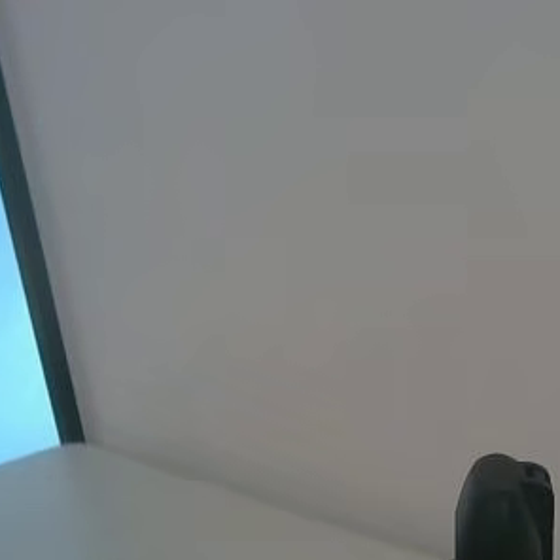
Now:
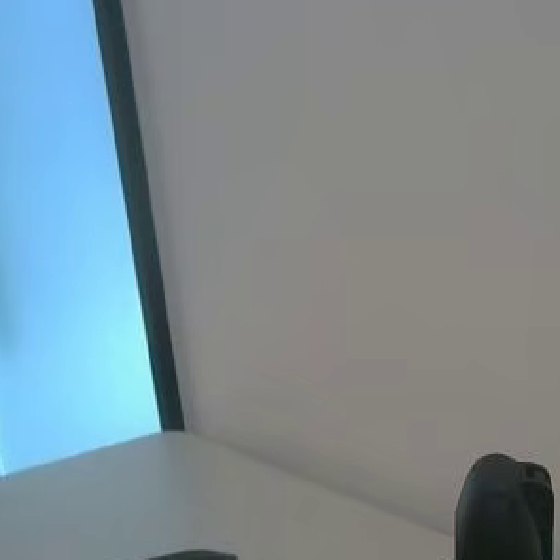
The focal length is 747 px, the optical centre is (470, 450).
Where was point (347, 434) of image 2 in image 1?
[254, 438]
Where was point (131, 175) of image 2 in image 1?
[10, 185]
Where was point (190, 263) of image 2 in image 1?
[80, 274]
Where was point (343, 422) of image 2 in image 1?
[250, 427]
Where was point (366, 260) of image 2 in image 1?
[263, 269]
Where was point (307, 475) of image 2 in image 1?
[217, 481]
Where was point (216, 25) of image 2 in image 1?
[93, 35]
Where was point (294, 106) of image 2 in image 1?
[180, 119]
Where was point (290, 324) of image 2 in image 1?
[190, 333]
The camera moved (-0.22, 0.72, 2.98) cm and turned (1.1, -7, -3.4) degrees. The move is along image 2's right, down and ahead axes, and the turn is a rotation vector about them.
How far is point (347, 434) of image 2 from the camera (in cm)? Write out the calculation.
In image 1: (254, 438)
Lens distortion: small
Without the rotation = (254, 438) rotated by (-1.1, 7, 3.4) degrees = (351, 443)
Disparity in y = 443 − 434 = 9 px, too small to triangulate
Estimated depth ≈ 58.9 cm
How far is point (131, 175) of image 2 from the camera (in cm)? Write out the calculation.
In image 1: (10, 185)
Lens distortion: too large to triangulate
Estimated depth ≈ 67.1 cm
